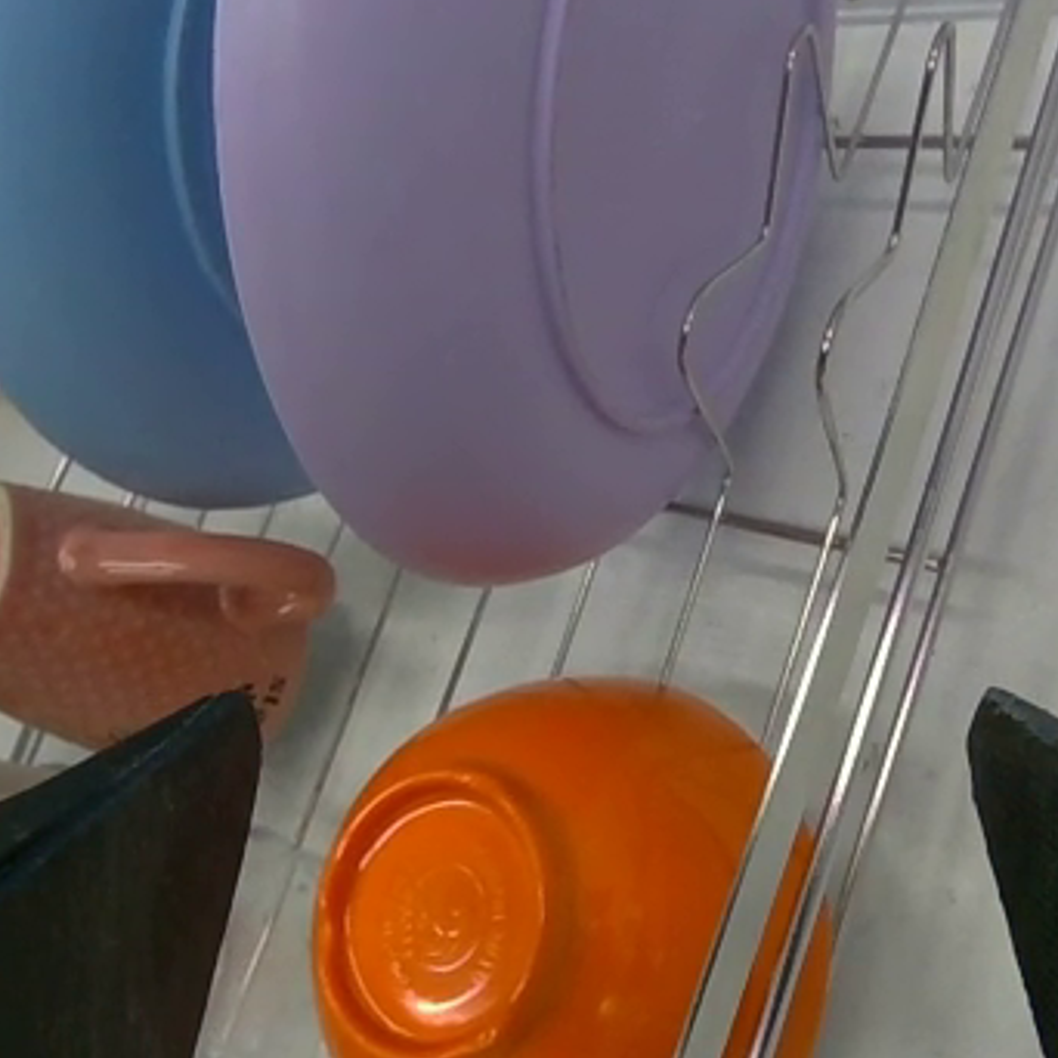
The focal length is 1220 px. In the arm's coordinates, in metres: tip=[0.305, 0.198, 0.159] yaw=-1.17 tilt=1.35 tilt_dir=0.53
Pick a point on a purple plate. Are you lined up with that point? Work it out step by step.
Purple plate: at (518, 1)
Spot straight below the gripper: (941, 869)
Offset right in the picture ≈ -0.001 m
Offset up in the picture ≈ 0.094 m
Picture right, in the arm's axes = (cos(yaw), sin(yaw)) = (cos(-1.17), sin(-1.17)) = (0.390, -0.921)
Picture up, in the arm's axes = (-sin(yaw), cos(yaw)) = (0.921, 0.390)
Move = offset right × picture right + offset up × picture up = -0.001 × (0.390, -0.921) + 0.094 × (0.921, 0.390) = (0.086, 0.038) m
New position = tip + move = (0.305, 0.198) + (0.086, 0.038) = (0.391, 0.236) m
Length of the move = √(0.086² + 0.038²) = 0.094 m
Lined up (within 0.02 m)? 0.094 ≥ 0.02, so no
